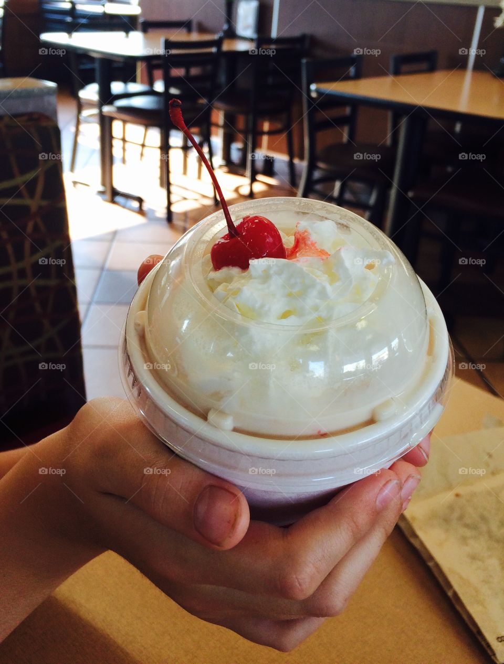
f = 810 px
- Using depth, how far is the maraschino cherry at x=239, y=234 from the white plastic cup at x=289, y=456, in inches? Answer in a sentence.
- The real-world distance between the maraschino cherry at x=239, y=234 and the white plastic cup at x=289, y=456 is approximately 2.9 in.
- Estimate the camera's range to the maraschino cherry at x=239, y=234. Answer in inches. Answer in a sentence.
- The estimated depth of the maraschino cherry at x=239, y=234 from the camera is 10.3 in.
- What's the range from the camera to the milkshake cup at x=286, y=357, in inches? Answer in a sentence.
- Measured from the camera, the milkshake cup at x=286, y=357 is 9.4 in away.
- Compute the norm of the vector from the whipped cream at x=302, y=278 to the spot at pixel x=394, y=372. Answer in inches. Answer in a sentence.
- The spot at pixel x=394, y=372 lies at a distance from the whipped cream at x=302, y=278 of about 1.7 in.
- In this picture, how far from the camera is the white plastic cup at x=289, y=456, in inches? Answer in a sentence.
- The depth of the white plastic cup at x=289, y=456 is 9.4 in.
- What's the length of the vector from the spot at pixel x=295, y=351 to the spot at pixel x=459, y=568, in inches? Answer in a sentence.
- In the real scene, the spot at pixel x=295, y=351 and the spot at pixel x=459, y=568 are separated by 4.6 in, point to point.
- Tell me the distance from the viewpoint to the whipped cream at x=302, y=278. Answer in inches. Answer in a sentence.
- The distance from the camera to the whipped cream at x=302, y=278 is 9.7 in.
